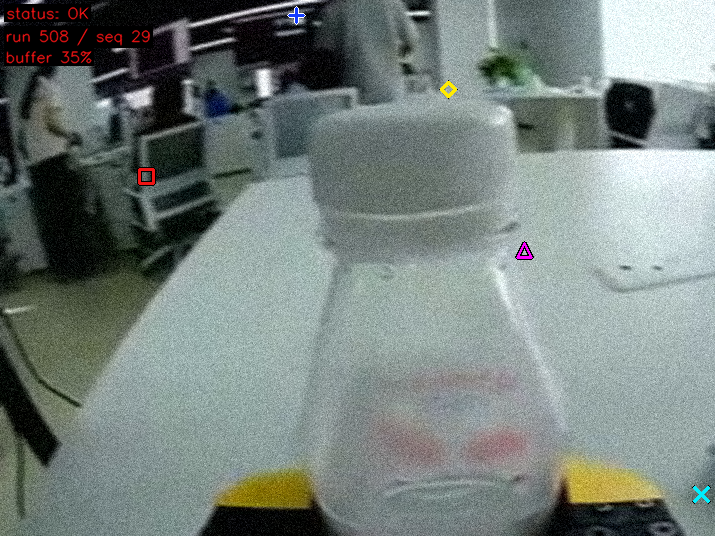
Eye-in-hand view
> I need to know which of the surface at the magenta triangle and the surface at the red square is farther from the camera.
surface at the red square
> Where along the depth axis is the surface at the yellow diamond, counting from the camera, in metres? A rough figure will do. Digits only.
5.1
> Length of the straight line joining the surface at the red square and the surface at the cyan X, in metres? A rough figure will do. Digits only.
2.7
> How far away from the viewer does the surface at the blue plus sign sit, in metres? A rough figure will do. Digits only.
2.9
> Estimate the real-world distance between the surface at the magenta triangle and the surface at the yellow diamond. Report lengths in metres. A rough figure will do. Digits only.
5.2
